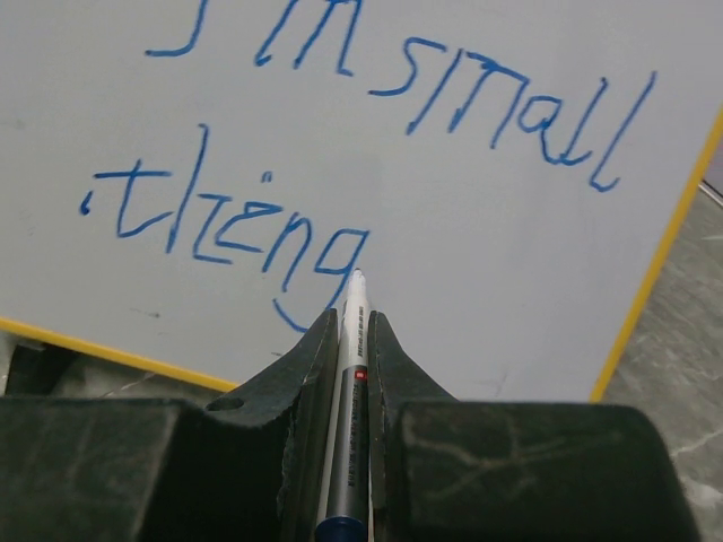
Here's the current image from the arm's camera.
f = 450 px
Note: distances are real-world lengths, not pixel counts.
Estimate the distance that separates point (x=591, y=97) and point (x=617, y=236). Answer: 7.0 centimetres
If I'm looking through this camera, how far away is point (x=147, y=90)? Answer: 20.2 centimetres
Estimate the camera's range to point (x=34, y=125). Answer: 20.3 centimetres
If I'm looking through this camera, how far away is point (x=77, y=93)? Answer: 20.1 centimetres
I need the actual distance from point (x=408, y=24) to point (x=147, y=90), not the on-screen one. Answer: 12.4 centimetres
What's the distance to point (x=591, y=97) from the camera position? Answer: 21.2 centimetres
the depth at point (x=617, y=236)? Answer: 22.6 centimetres
